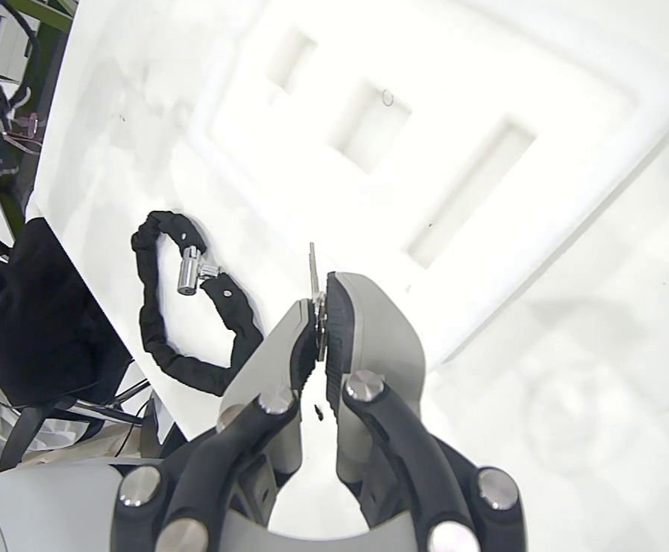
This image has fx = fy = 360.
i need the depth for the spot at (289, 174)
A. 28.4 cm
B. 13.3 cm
A
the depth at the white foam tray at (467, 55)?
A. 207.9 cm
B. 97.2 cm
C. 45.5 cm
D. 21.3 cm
D
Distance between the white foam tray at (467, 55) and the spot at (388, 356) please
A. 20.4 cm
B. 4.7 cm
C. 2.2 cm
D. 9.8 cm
A
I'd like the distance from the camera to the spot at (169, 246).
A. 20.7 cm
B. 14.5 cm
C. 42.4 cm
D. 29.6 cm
C
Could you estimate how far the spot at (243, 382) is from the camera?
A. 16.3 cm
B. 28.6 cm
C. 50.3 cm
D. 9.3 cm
D
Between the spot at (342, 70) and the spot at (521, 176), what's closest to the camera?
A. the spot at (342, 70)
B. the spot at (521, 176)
B
